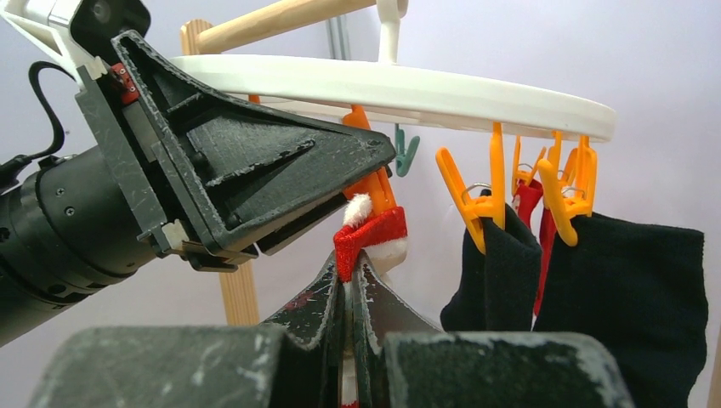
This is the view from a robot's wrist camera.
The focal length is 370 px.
[request] How much further from the lens than the point at <504, 100> is the point at <479, 168>?
[reply] Around 469 mm
[request] How much further from the lens than the point at <89, 46> is the point at <317, 232>?
[reply] Around 674 mm
[request] How much further from the lens than the point at <329, 294> is the point at <132, 23>?
[reply] Around 93 mm
[request] How far into the scene is the point at <525, 265>, counting from the camera?
[reply] Around 167 mm
[request] What's the as-the-crow-flies distance from the point at <504, 100> to the point at <132, 23>?
[reply] Around 189 mm
